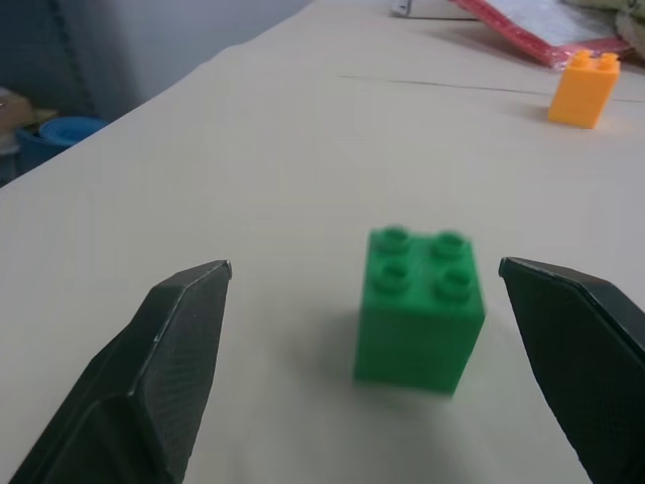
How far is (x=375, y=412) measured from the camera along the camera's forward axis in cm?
10.6

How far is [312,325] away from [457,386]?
1.77 inches

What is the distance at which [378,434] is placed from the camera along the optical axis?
10.1cm

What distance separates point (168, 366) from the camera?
2.53 inches

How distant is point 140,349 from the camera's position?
6.0cm

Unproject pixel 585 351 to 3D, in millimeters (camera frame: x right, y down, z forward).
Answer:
(47, 19, 70)

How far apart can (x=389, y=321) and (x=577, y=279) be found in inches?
1.61

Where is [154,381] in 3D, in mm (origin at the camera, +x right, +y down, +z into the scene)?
(-25, 21, 60)

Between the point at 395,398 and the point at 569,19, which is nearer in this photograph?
the point at 395,398

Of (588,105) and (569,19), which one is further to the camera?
(569,19)

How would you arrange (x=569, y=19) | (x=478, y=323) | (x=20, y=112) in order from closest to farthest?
1. (x=478, y=323)
2. (x=569, y=19)
3. (x=20, y=112)

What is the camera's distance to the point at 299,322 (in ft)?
0.408

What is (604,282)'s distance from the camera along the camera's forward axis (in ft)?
0.241

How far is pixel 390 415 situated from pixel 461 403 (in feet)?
0.065

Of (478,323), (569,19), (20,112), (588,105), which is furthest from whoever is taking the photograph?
(20,112)

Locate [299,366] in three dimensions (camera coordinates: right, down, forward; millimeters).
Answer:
(-7, 35, 114)

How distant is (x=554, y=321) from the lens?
0.080 meters

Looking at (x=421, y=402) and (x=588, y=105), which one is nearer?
(x=421, y=402)

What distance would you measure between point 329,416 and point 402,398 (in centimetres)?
2.1

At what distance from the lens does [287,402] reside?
10.6 cm

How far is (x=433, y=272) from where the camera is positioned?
0.101 m
